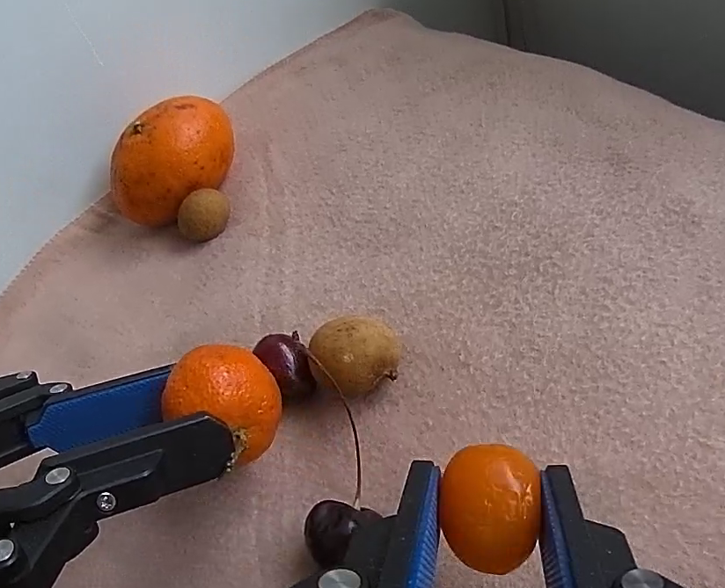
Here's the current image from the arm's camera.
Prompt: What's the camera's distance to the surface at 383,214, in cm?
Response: Looks like 22.9 cm.

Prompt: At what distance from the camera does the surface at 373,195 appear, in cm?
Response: Its depth is about 23.9 cm.

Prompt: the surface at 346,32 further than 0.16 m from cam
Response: Yes.

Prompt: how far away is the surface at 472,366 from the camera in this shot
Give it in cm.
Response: Depth: 17.3 cm.

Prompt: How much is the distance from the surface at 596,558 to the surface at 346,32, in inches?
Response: It comes to 14.4 in.

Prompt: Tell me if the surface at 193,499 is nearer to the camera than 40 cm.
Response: Yes.

